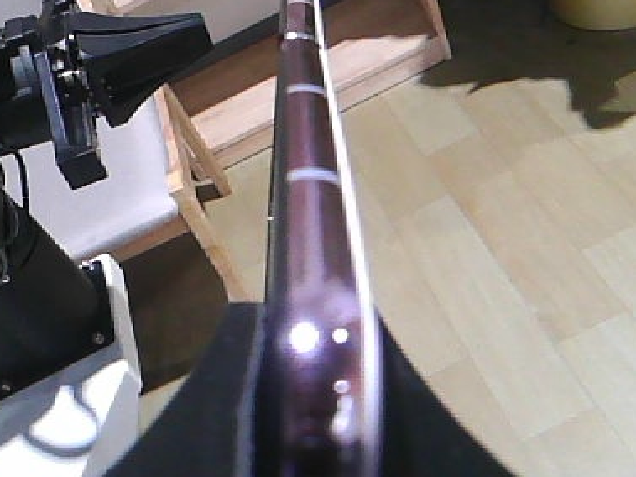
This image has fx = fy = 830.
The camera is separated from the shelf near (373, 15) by 194 cm.
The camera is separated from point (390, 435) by 8 cm.
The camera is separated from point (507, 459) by 124 cm.
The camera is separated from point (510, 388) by 131 cm.
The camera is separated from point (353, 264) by 10 cm.
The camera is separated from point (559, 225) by 148 cm.
